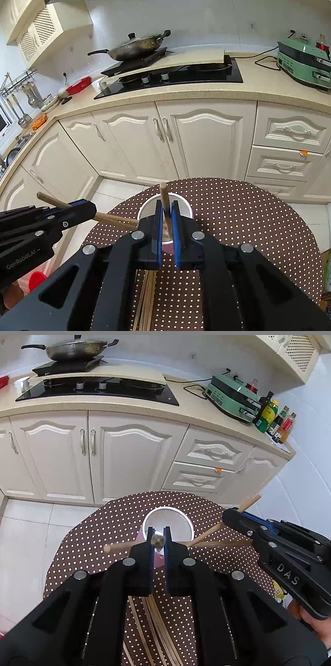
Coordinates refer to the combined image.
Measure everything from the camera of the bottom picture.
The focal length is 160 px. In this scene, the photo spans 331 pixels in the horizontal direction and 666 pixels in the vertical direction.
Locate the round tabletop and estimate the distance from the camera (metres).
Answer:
(96, 528), 0.297 metres

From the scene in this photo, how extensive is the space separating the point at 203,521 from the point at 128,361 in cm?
101.7

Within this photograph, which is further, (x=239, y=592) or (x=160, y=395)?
(x=160, y=395)

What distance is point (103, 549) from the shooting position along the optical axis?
0.914 feet

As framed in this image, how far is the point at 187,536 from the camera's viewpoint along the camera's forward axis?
0.785 ft

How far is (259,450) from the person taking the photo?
72.9 centimetres

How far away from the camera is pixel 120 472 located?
0.759 metres

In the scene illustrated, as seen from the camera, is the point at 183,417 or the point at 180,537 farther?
the point at 183,417

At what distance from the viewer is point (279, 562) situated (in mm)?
77

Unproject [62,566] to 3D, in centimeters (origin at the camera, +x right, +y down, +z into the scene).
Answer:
(-19.1, 12.7, 23.1)

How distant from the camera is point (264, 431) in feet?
2.561

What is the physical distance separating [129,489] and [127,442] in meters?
0.335

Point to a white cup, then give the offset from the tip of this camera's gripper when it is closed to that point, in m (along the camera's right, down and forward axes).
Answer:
(168,522), offset (0.011, 0.009, 0.130)

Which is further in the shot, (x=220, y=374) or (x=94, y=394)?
(x=220, y=374)

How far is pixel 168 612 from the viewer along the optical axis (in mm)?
244

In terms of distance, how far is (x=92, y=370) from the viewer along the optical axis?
0.433 metres

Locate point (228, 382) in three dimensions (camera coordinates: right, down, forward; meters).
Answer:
(0.345, -0.610, 0.605)

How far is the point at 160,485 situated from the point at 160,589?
676 millimetres

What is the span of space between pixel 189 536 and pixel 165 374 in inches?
40.86
